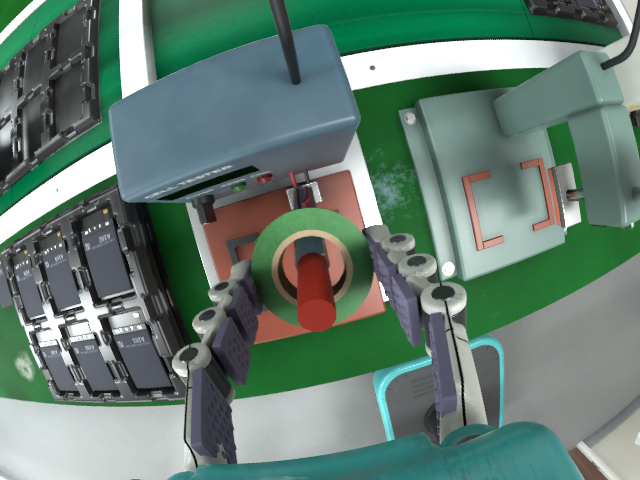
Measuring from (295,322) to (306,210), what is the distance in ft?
0.191

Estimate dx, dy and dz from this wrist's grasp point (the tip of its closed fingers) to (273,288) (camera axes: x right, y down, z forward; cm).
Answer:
(-2.0, 0.6, 0.3)

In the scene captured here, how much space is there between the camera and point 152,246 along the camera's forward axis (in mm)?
306

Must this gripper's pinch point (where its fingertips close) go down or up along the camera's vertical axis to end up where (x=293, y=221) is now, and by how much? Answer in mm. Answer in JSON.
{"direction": "up", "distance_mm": 27}

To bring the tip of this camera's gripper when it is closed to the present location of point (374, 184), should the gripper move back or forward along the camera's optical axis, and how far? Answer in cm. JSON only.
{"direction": "forward", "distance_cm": 16.0}

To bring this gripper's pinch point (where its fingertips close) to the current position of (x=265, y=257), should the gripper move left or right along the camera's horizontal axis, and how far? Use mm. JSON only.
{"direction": "left", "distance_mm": 24}

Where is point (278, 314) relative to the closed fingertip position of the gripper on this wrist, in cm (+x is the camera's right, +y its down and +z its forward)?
(-1.8, 2.1, 0.4)

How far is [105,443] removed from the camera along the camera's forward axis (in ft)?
4.002

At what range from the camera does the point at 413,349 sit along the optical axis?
0.328 m

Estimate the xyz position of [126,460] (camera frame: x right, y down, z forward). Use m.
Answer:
(-1.186, 1.351, 1.229)

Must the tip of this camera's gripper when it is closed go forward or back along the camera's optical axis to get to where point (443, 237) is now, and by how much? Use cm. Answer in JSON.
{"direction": "forward", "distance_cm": 15.9}

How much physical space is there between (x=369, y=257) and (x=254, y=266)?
58 millimetres

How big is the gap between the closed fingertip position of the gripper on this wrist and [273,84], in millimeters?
110

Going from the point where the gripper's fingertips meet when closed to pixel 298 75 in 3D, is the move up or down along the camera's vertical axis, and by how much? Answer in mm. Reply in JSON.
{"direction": "up", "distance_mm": 106}

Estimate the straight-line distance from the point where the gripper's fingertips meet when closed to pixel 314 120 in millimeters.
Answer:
85

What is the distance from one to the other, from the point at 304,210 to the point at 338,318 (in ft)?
0.190

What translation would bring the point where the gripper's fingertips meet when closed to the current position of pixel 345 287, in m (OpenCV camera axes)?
(0.016, 0.006, 0.002)

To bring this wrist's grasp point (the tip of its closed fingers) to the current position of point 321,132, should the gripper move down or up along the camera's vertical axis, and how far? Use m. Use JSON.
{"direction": "up", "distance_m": 0.078}

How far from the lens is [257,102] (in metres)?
0.157

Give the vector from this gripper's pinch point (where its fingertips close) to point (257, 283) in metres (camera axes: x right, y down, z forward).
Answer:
(-0.029, 0.004, 0.002)
